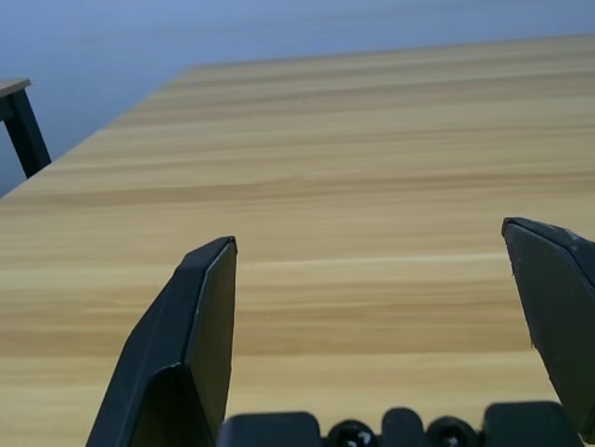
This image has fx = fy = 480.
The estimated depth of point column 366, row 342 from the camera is 22 cm.
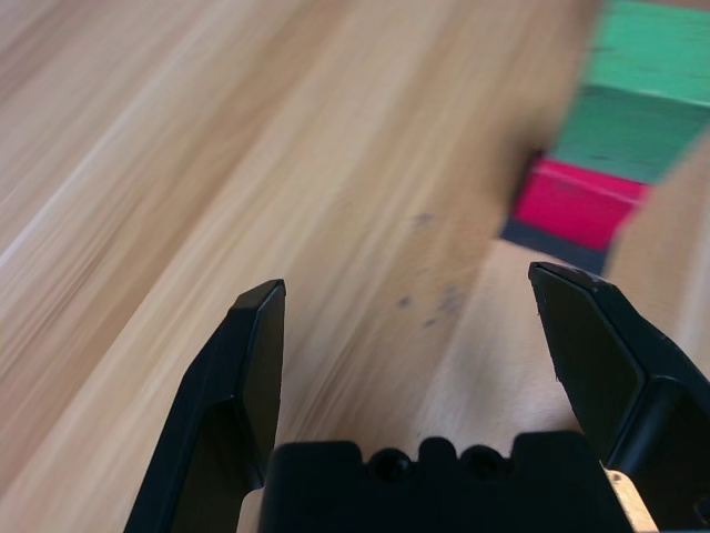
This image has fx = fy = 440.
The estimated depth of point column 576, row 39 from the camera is 25 cm.
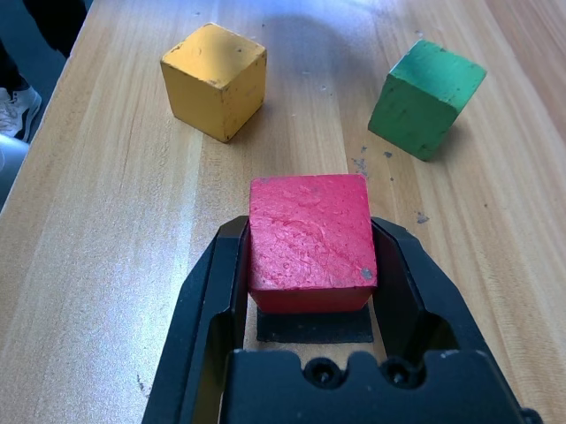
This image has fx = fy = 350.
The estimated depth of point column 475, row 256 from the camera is 17 cm.
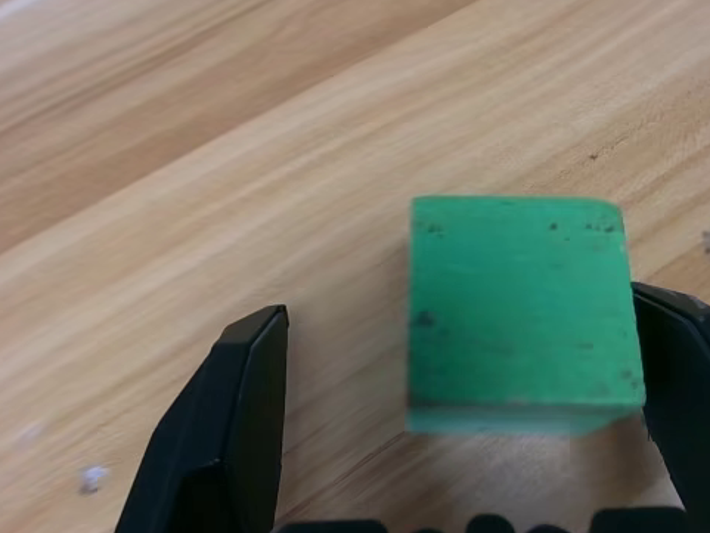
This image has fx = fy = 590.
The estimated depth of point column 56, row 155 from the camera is 17 cm.
